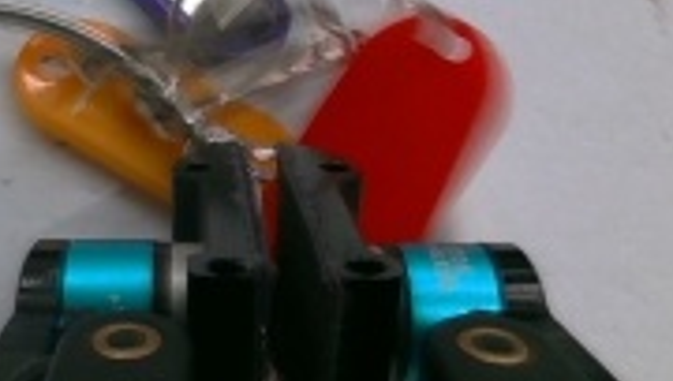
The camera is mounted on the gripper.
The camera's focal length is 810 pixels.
The estimated depth of the point at [428, 113] from the camera is 4.3in.
The camera's distance to the point at [618, 244] comes out to 5.6in.
Looking at the point at [416, 121] and the point at [360, 9], the one further back is the point at [360, 9].
From the look of it, the point at [547, 207] is 5.6in from the camera.
